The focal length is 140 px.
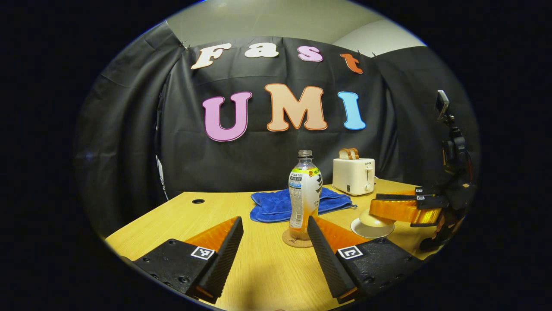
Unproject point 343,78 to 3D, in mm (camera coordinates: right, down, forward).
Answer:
(468, -635, 733)

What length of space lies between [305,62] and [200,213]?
1.105 meters

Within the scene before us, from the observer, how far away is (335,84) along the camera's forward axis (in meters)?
0.737

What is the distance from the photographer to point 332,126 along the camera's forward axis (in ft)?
2.424

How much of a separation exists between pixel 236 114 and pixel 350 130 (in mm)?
666

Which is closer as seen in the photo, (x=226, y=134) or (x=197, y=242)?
(x=197, y=242)

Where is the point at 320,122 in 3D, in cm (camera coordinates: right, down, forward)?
(25.0, -23.2, 72.6)

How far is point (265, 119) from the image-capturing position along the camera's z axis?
69.0cm

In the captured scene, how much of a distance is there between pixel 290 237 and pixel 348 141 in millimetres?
692

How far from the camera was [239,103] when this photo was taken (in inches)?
26.56

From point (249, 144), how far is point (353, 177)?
51.9cm

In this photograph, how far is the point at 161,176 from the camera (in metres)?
0.594

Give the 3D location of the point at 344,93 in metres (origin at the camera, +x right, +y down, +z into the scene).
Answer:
(0.436, -0.474, 0.717)

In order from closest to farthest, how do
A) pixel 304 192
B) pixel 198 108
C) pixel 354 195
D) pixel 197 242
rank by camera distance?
pixel 197 242
pixel 304 192
pixel 354 195
pixel 198 108

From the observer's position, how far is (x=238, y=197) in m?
0.552

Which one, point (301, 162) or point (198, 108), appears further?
point (198, 108)

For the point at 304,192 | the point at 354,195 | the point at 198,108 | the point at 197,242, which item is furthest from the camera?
the point at 198,108

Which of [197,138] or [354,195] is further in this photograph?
[197,138]

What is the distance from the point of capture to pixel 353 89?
2.401ft

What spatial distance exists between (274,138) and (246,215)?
454 millimetres

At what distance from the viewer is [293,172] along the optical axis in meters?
0.237

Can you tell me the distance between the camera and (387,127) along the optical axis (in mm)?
723

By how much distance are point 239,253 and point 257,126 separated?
62.8 centimetres
